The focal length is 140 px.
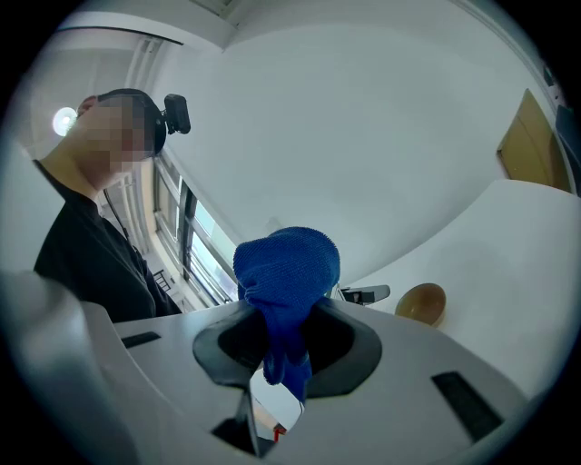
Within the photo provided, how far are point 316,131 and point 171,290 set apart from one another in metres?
5.502

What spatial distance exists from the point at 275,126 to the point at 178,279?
14.355 ft

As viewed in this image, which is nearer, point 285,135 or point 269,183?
point 285,135

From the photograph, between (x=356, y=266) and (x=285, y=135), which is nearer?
(x=285, y=135)

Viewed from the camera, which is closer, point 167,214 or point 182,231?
point 182,231

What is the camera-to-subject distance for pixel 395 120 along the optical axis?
0.361m

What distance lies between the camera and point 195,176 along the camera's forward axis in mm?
990

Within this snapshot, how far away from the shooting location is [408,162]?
39.8cm

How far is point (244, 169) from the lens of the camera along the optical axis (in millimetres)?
743

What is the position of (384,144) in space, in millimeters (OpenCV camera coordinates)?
(364, -333, 418)

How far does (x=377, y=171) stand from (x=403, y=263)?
0.366 meters

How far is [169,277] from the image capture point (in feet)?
10.270

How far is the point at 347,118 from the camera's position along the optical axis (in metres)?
0.440

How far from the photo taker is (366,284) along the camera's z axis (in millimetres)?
505

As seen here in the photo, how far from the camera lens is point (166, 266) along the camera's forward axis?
3.062 meters

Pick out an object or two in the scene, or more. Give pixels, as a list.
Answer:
- cloth (287, 268)
- bowl (421, 302)

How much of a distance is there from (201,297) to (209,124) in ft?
13.125

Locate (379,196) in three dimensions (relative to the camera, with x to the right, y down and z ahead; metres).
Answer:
(0.366, -0.140, 0.495)
